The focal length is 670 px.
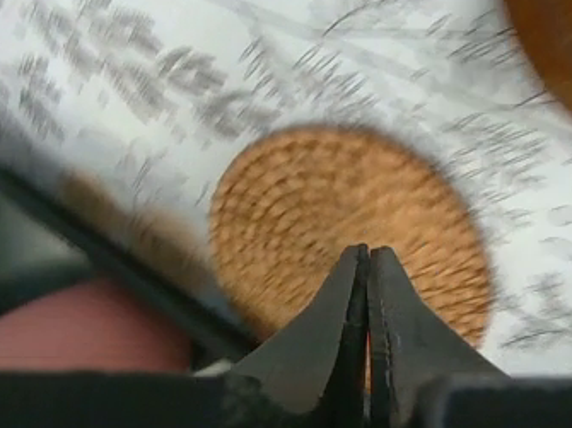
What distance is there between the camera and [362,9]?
19.6 centimetres

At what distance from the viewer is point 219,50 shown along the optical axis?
0.742 ft

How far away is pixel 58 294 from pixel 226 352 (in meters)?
0.077

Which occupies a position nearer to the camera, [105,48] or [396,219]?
[396,219]

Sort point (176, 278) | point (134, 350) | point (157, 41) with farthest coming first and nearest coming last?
point (176, 278), point (134, 350), point (157, 41)

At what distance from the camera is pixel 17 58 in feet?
0.892

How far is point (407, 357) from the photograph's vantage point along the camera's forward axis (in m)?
0.082

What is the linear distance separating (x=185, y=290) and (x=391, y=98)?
0.126 metres

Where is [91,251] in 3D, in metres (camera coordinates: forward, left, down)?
(0.264, 0.072, 0.014)

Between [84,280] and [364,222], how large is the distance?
0.146 meters

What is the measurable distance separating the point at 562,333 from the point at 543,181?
0.176 feet

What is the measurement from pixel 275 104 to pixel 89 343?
0.360ft

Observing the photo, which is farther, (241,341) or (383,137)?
(241,341)

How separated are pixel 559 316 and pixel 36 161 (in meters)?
0.215

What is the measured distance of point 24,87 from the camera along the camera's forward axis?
10.89 inches

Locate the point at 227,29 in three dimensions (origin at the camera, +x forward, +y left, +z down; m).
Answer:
(0.221, 0.019, -0.061)

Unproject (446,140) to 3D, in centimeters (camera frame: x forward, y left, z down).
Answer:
(20.1, -4.9, -2.3)

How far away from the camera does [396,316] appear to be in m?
0.098

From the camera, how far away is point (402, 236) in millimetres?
217

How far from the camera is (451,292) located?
216 mm

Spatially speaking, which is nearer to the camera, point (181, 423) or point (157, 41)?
point (181, 423)

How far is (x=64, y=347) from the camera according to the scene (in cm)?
25.1

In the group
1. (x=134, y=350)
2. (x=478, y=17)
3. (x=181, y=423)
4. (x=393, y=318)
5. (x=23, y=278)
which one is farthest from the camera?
(x=23, y=278)
